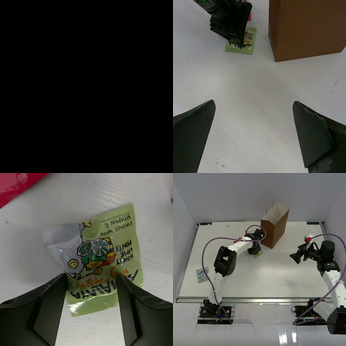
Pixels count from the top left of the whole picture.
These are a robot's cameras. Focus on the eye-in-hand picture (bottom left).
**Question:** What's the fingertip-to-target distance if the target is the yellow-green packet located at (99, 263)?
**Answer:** 2.5 centimeters

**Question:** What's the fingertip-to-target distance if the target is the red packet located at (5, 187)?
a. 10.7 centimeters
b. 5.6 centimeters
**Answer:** a

